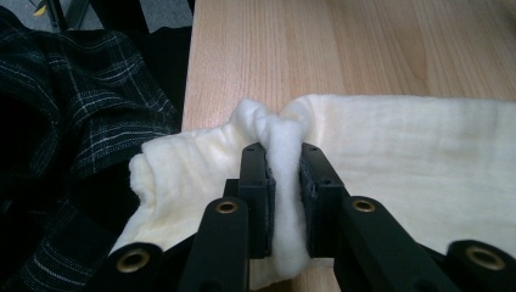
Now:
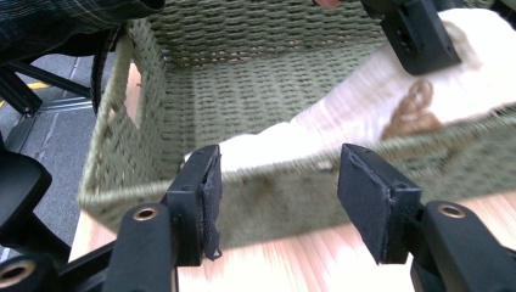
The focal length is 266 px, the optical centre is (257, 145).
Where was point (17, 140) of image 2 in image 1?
[76, 16]
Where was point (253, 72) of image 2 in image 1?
out of view
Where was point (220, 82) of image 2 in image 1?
out of view
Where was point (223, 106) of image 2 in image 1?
out of view
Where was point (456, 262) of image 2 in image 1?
on the gripper
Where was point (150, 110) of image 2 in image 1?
out of view
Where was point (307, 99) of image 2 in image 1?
out of view
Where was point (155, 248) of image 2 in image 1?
on the gripper
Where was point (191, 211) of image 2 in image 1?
on the gripper
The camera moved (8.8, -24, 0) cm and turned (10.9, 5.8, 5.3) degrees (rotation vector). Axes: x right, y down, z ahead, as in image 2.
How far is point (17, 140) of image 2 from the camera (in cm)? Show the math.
In image 1: (76, 16)
Lens distortion: small
With the camera's turn undone = (76, 16) rotated by (-10.9, -5.8, -5.3) degrees = (38, 85)
Shift in y = 85 - 140 = -55 px
Pixels from centre = 85 - 145 = -60 px
Depth = (focal length * move down - pixels from centre * move ahead) / shift = (266 * (-24) - (-60) * 0) / (-55) = (-6384 - 0) / (-55) = -6384 / (-55) = 116.1 cm
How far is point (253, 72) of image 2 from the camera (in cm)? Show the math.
In image 1: out of view, so can't triangulate
Estimated depth: about 36.8 cm
